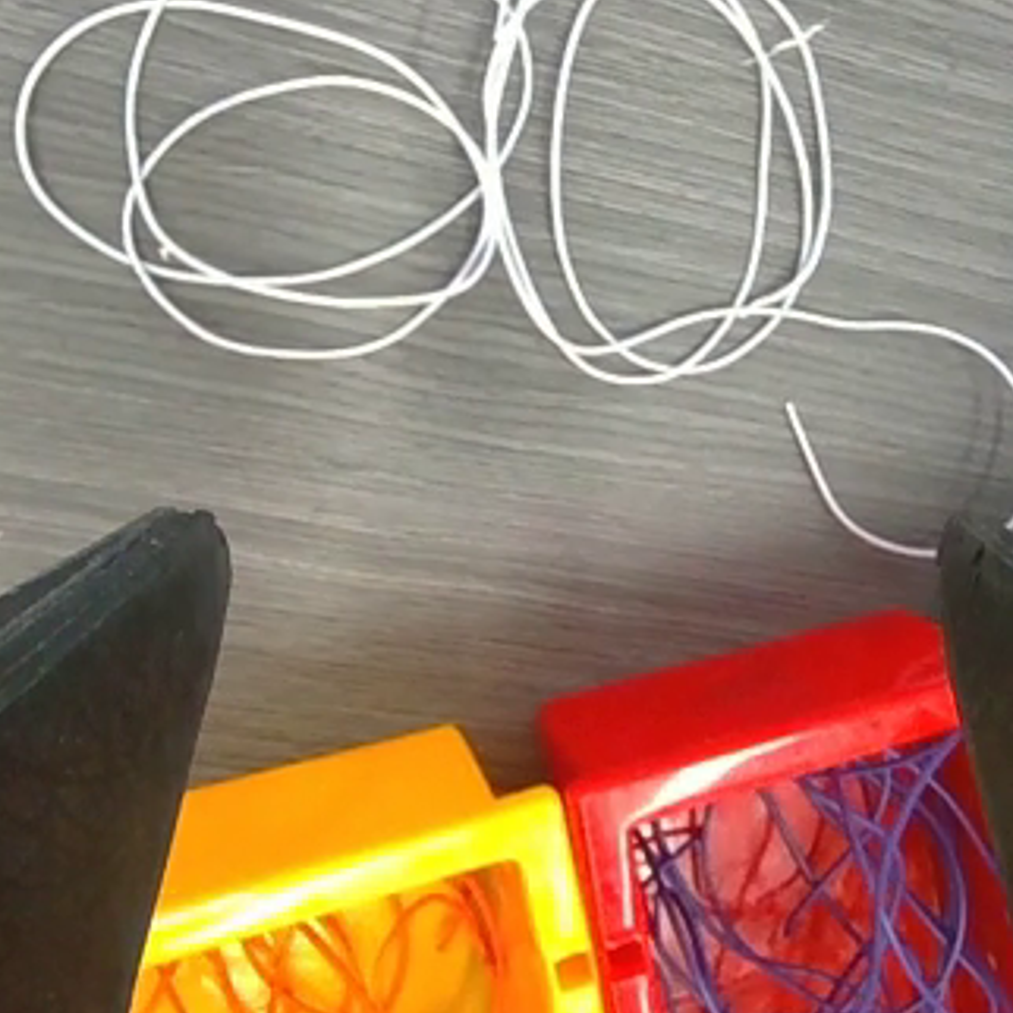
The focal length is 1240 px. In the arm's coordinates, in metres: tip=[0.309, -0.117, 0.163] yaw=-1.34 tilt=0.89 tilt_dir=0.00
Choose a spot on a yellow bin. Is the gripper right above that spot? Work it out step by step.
Yellow bin: at (369, 970)
Spot straight below the gripper: (412, 461)
Offset right in the image ≈ -0.011 m
Offset up in the image ≈ -0.122 m
Image right, in the arm's axes = (cos(yaw), sin(yaw)) = (cos(-1.34), sin(-1.34)) = (0.229, -0.973)
Image up, in the arm's axes = (-sin(yaw), cos(yaw)) = (0.973, 0.229)
Move = offset right * image right + offset up * image up = -0.011 * (0.229, -0.973) + (-0.122) * (0.973, 0.229) = (-0.121, -0.017) m
Target = tip + move = (0.309, -0.117) + (-0.121, -0.017) = (0.188, -0.134) m
Length of the move = sqrt((-0.121)^2 + (-0.017)^2) = 0.122 m
Lined up (within 0.02 m)? 0.122 >= 0.02, so no
